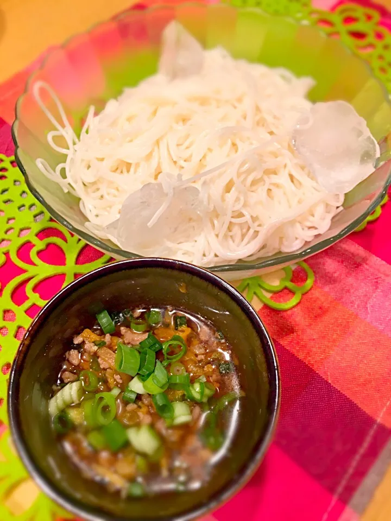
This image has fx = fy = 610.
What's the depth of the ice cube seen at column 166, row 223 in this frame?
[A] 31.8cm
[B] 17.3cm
[A] 31.8cm

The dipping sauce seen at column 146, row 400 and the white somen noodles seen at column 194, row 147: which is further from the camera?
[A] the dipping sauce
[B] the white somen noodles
[B] the white somen noodles

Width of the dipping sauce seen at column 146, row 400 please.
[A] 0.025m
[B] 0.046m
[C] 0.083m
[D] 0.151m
[C] 0.083m

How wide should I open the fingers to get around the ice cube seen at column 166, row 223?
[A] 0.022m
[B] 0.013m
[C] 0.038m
[C] 0.038m

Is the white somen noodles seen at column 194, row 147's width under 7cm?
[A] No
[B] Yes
[A] No

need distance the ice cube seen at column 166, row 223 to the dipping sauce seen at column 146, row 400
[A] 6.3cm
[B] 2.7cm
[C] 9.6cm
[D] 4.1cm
[C] 9.6cm

